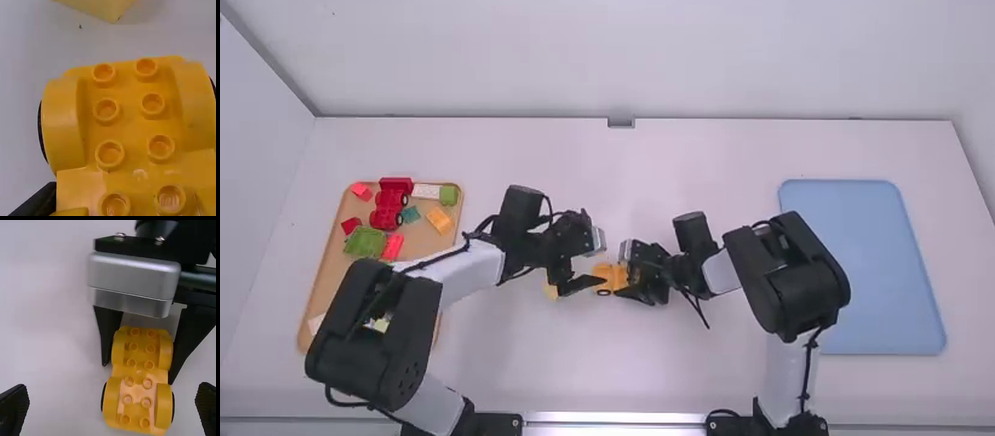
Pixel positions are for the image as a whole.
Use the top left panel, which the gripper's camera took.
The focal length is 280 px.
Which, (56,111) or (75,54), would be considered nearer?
(56,111)

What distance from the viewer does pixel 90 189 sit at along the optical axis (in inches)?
3.47

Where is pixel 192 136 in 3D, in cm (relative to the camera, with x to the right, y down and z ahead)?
(2.7, 0.9, 8.7)

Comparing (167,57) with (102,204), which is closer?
(102,204)

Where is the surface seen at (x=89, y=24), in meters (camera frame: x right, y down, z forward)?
(-0.010, -0.046, 0.155)

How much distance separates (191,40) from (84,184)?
0.092 meters

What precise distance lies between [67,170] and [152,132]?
0.097 feet

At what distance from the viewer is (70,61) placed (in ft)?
0.471

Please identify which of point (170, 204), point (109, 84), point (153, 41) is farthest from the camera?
point (153, 41)

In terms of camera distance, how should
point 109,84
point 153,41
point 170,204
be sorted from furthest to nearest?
point 153,41
point 109,84
point 170,204

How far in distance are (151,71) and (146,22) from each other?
57mm

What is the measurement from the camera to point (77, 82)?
0.101 m

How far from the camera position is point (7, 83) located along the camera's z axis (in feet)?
0.469

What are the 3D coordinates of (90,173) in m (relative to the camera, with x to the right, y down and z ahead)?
(-0.005, 0.021, 0.090)

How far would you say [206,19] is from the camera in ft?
0.474

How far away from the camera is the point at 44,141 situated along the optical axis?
92mm

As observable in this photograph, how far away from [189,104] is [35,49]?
0.096 meters

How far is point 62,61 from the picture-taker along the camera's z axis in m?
0.144

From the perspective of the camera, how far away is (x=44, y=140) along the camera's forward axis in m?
0.092

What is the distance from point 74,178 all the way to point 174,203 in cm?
3.2

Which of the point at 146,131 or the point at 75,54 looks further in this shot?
the point at 75,54

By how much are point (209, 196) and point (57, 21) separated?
0.411 ft

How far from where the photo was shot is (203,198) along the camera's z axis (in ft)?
0.258
